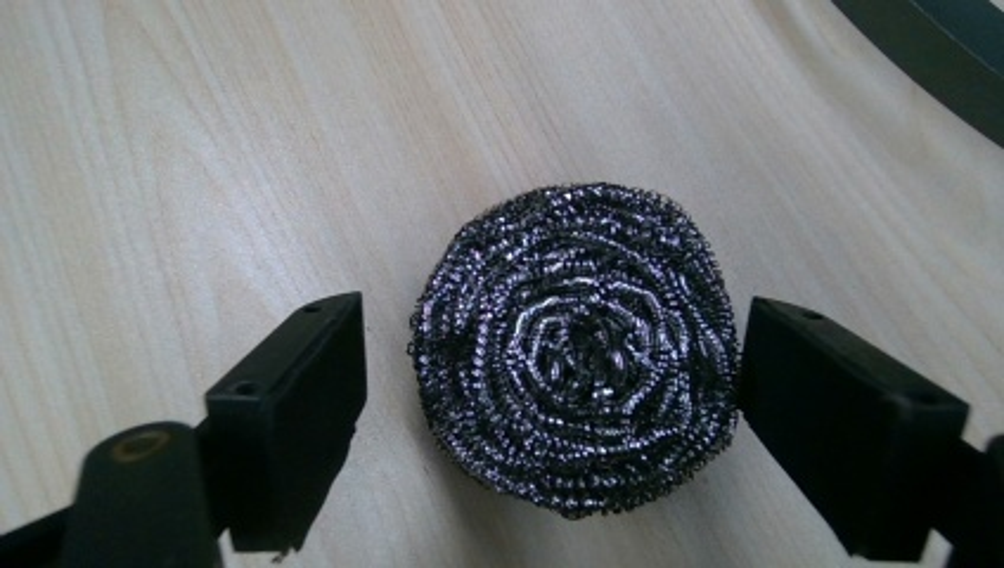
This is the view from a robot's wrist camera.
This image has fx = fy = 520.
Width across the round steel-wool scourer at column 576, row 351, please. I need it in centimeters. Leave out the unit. 5.4
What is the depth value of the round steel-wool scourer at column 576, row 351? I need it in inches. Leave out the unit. 3.3
